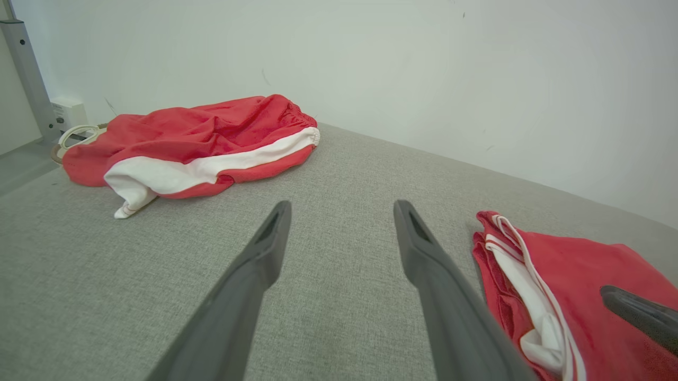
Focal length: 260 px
<question>what depth is pixel (74, 52) at
Measure in cm.</question>
<answer>62.2 centimetres.</answer>
<question>what depth is pixel (105, 366) at
Measure in cm.</question>
<answer>13.3 centimetres.</answer>
<question>what depth is pixel (272, 75) at
Measure in cm.</question>
<answer>59.2 centimetres.</answer>
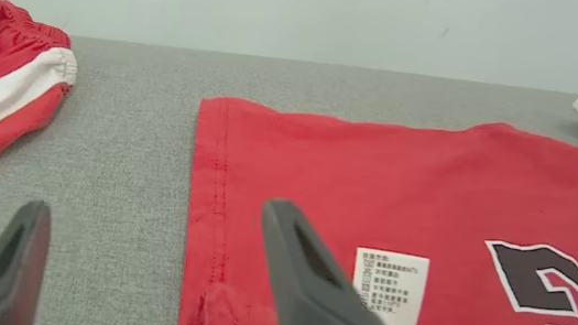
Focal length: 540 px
<question>what depth is pixel (397, 128) at
Measure in cm.</question>
<answer>34.8 centimetres.</answer>
<question>what depth is pixel (405, 95) at
Measure in cm.</question>
<answer>41.8 centimetres.</answer>
<question>what depth is pixel (402, 192) at
Measure in cm.</question>
<answer>29.3 centimetres.</answer>
